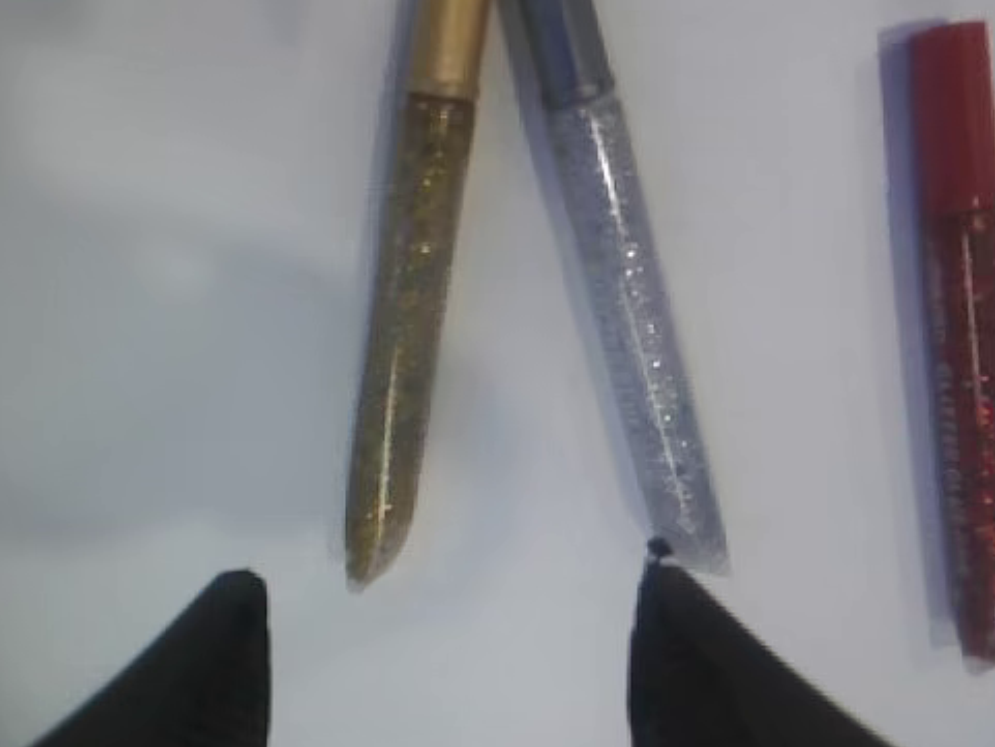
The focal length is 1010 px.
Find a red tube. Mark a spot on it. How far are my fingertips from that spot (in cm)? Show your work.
Where the fingertips would meet: pixel (451, 642), depth ≈ 12.0 cm
Red tube: pixel (952, 54), depth ≈ 17.8 cm
Ahead = object depth − fingertip depth = 17.8 − 12.0 = 5.8 cm
Right of the fingertips ≈ 8.8 cm
Down from the fingertips ≈ -8.7 cm
Total distance = √(ahead² + right² + down²) = √(5.8² + 8.8² + (-8.7)²) = 13.7 cm
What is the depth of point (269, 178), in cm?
19.4
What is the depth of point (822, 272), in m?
0.20
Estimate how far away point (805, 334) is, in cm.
20.1
